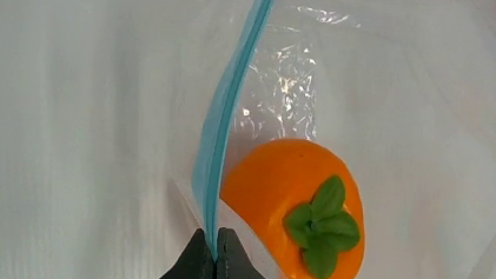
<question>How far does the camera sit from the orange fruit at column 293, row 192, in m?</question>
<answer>0.212</answer>
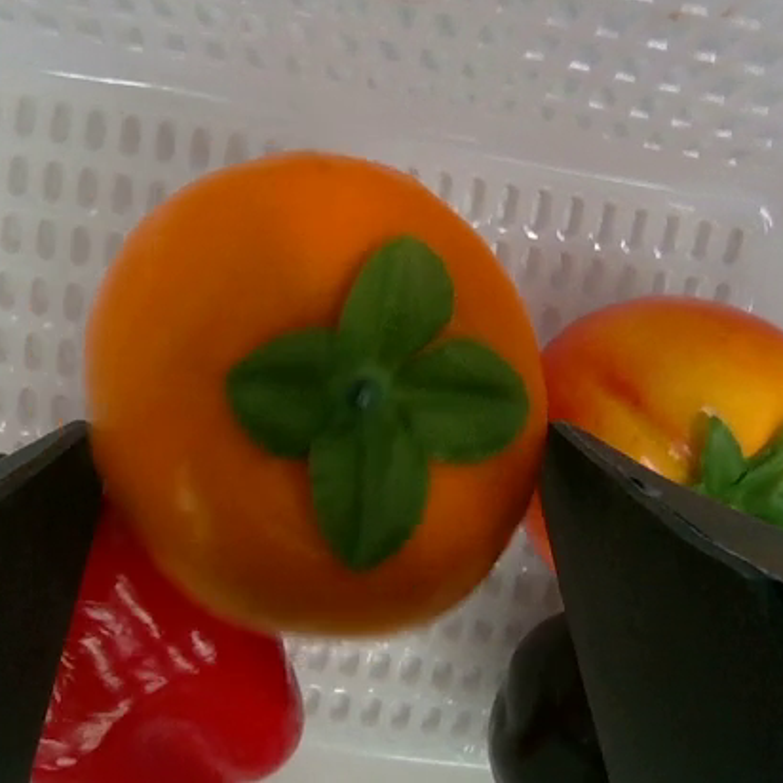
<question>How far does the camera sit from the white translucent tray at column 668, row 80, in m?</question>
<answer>0.165</answer>
